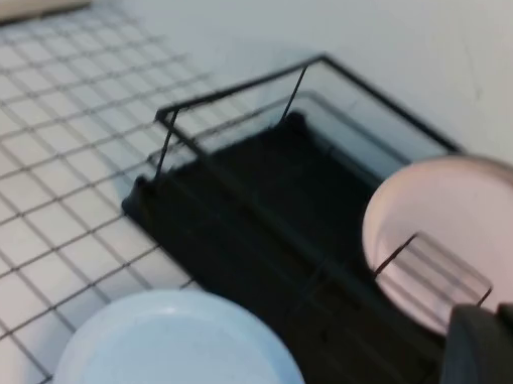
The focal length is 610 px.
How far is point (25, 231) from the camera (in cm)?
52.0
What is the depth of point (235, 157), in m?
0.667
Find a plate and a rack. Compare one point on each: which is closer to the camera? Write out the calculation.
Plate: pixel (161, 352), depth ≈ 46.2 cm
Rack: pixel (244, 231), depth ≈ 58.1 cm
Compare the depths: 46.2 < 58.1
Answer: plate
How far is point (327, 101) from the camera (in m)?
0.758
